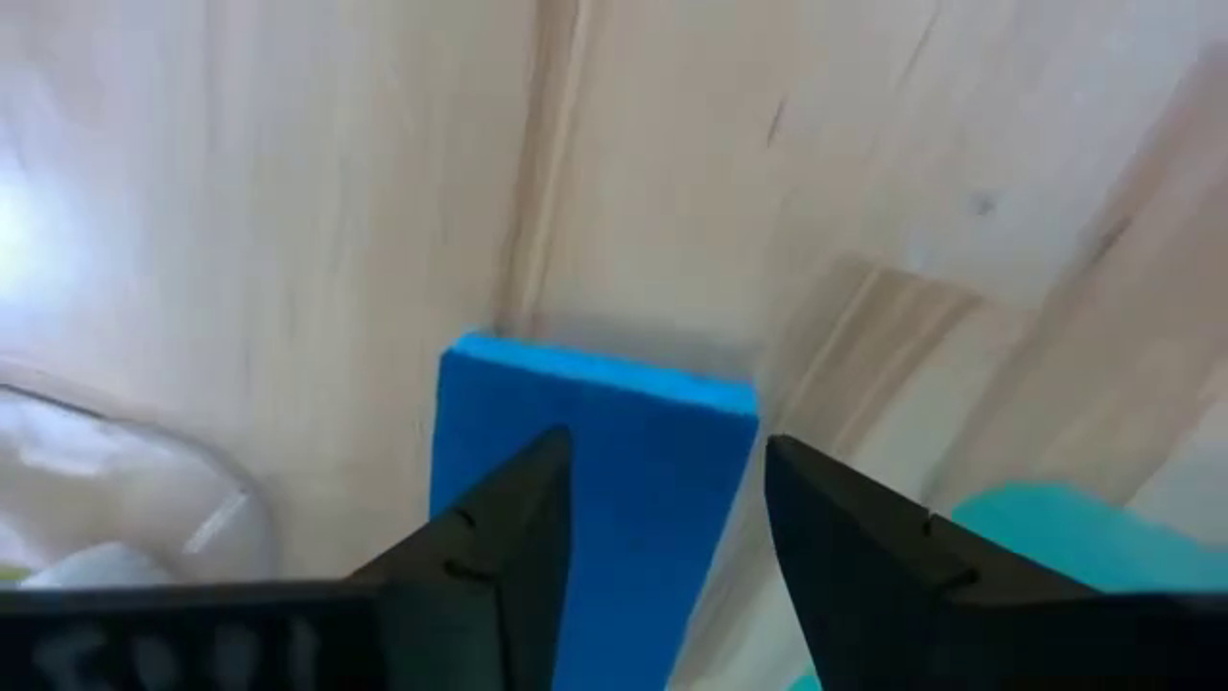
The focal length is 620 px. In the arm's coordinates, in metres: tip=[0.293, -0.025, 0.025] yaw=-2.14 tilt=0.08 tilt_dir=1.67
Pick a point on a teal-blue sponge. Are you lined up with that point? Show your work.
Teal-blue sponge: at (662, 423)
Spot straight below the gripper: (675, 434)
Error right in the image ~ -0.002 m
Error up in the image ~ 0.003 m
Image right, in the arm's axes = (cos(yaw), sin(yaw)) = (cos(-2.14), sin(-2.14)) = (-0.539, -0.842)
Image up, in the arm's axes = (-sin(yaw), cos(yaw)) = (0.842, -0.539)
Move = error right * image right + error up * image up = -0.002 * (-0.539, -0.842) + 0.003 * (0.842, -0.539) = (0.004, 0.000) m
Goal = tip + move = (0.293, -0.025) + (0.004, 0.000) = (0.297, -0.025) m
Length of the move = sqrt(0.004**2 + 0.000**2) = 0.004 m
Lined up (within 0.02 m)? 0.004 < 0.02, so yes
